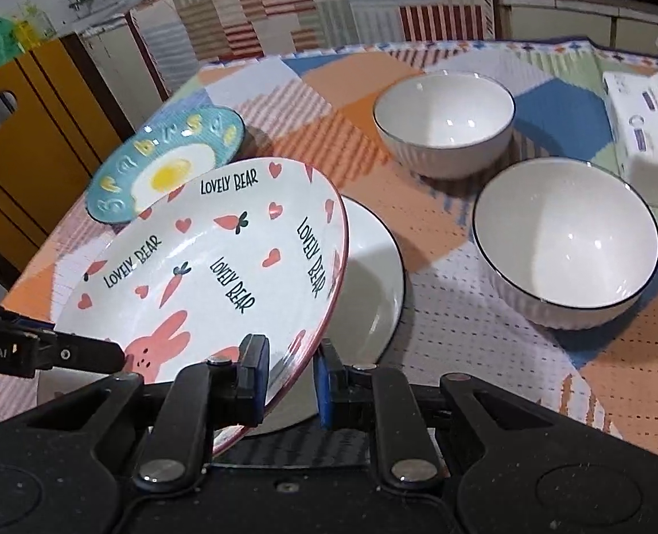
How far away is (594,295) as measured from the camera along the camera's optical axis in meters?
0.24

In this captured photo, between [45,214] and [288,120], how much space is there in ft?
1.57

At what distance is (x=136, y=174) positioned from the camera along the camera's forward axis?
1.567 feet

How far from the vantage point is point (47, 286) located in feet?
1.31

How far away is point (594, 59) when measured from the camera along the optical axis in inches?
16.42

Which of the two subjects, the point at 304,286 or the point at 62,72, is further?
the point at 62,72

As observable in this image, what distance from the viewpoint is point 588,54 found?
423 millimetres

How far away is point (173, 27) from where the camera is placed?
4.554 feet

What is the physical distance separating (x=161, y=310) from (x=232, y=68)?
546 millimetres

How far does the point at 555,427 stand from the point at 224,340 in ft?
0.47

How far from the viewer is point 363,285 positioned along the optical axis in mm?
274

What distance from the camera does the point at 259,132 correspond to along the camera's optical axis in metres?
0.48

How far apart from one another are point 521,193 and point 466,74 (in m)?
0.15

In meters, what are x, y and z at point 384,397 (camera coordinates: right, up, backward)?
(0.012, -0.027, -0.085)

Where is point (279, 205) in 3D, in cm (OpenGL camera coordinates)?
(-2.5, 3.0, -20.9)

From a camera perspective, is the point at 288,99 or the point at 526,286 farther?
the point at 288,99

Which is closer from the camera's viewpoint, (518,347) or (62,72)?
(518,347)

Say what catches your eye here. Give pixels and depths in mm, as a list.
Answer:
- yellow chair (6,152): 546 mm
- white rabbit-and-carrot plate (213,267): 219 mm
- blue fried-egg plate (167,164): 473 mm
- white dark-rimmed plate (373,278): 274 mm
